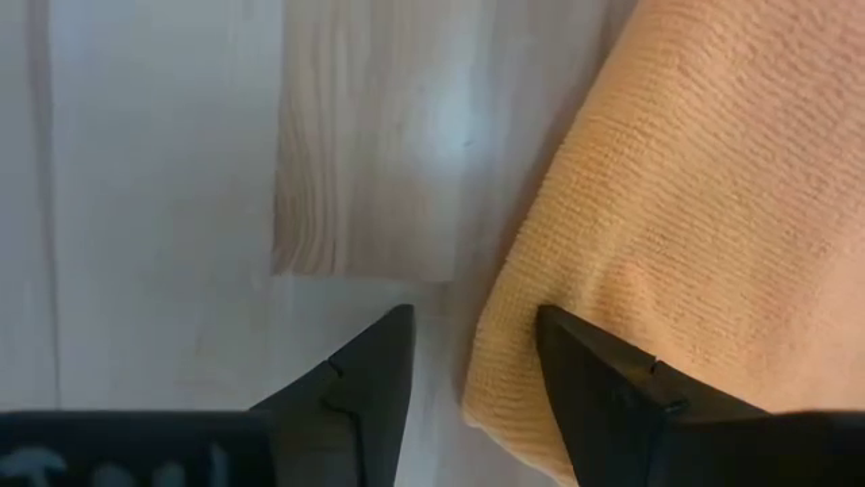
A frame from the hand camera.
**Question:** wrist camera vertical offset from the tool axis to the yellow towel near column 692, row 237
**Answer:** 0.8 in up

**Question:** Looking at the image, how far left or right of the fingertips is the yellow towel near column 692, row 237?
**Answer:** 2.1 in right

